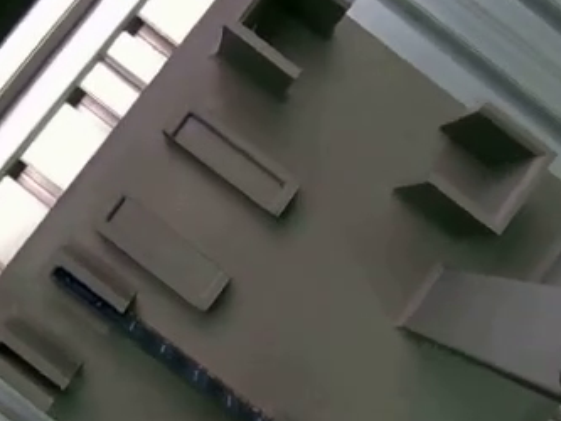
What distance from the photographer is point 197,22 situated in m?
0.278

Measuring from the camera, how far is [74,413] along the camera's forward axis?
0.874 ft

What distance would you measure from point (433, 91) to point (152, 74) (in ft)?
0.391

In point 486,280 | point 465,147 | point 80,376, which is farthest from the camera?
point 465,147

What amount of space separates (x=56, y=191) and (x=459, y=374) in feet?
0.608

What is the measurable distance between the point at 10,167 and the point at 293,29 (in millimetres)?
134

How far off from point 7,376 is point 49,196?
0.077 meters

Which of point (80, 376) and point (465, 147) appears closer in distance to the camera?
point (80, 376)

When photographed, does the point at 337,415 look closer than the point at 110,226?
No

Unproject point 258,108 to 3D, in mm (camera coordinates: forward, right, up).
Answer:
(280, -10, 43)

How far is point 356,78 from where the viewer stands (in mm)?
286

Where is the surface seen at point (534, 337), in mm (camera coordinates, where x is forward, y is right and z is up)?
(184, 66, -33)

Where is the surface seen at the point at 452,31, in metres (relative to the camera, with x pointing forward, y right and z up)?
(0.300, 0.074, 0.078)

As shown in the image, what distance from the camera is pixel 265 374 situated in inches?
10.93

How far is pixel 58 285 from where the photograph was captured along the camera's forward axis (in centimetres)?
24.6

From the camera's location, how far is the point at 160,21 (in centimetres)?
28.1

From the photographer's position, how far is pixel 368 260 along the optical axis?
11.21 inches

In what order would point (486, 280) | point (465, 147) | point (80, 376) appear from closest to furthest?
1. point (486, 280)
2. point (80, 376)
3. point (465, 147)

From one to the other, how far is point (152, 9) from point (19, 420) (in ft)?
0.599

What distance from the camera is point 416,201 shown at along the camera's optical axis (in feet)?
0.924

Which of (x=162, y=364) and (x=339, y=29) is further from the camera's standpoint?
(x=339, y=29)

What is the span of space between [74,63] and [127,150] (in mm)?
45

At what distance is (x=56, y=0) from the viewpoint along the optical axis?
10.78 inches
